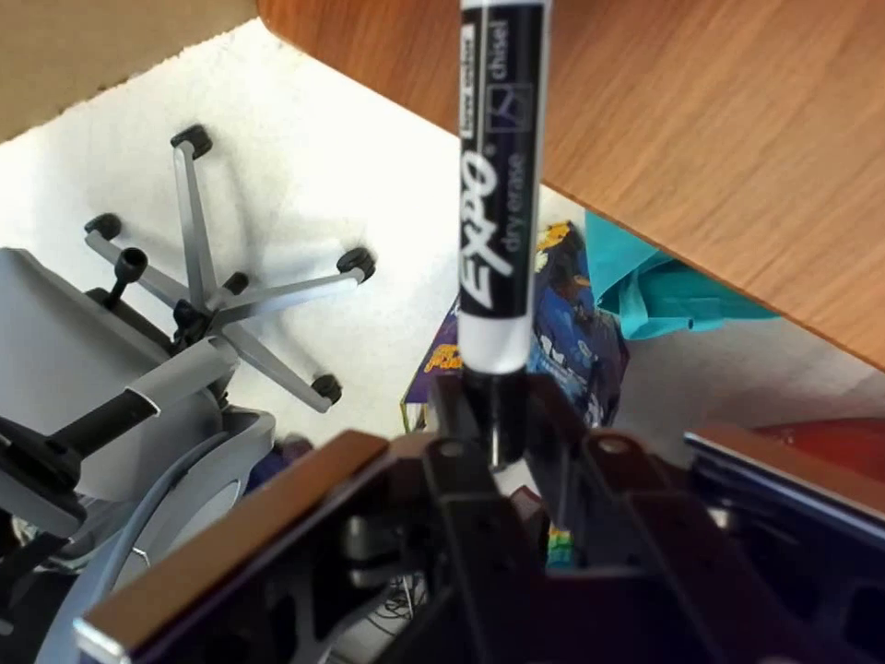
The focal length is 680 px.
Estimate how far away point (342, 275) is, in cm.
132.5
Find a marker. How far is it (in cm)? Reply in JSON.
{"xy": [490, 136], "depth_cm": 13.4}
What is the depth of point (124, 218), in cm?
155.7
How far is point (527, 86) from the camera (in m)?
0.130
